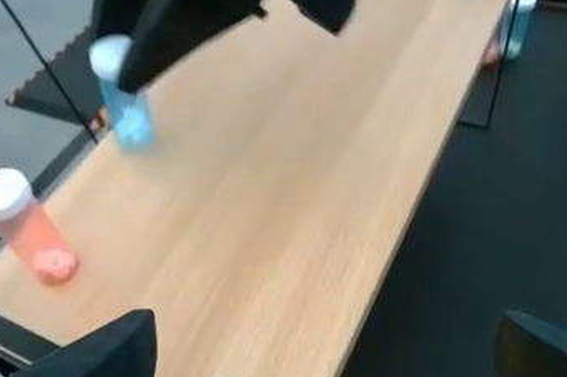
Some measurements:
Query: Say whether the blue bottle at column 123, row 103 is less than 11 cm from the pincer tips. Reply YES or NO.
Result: NO
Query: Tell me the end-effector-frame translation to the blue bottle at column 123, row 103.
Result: left by 9.1 cm; up by 3.1 cm; forward by 20.1 cm
